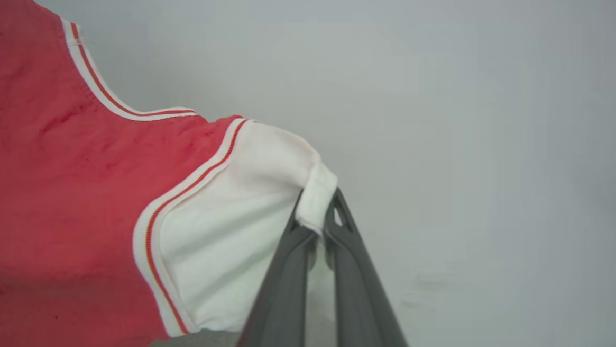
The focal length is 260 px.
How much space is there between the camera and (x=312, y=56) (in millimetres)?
343

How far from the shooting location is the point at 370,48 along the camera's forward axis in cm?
32.3

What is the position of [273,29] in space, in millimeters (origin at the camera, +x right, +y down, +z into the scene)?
(-46, -188, 341)

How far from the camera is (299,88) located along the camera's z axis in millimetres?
362

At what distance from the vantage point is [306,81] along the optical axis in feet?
1.172

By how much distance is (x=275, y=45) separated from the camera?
0.347 m

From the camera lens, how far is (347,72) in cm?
34.2

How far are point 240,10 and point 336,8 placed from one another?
0.416 feet

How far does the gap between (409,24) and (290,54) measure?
0.152 metres

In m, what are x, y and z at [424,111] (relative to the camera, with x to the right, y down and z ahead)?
(0.155, -0.083, 0.339)

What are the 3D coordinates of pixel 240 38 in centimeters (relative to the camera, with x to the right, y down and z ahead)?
(-9.0, -18.2, 35.1)

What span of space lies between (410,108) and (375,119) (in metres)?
0.047

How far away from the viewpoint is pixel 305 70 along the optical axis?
0.351 metres

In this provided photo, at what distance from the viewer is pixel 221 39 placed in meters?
0.356

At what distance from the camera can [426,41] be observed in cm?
30.3
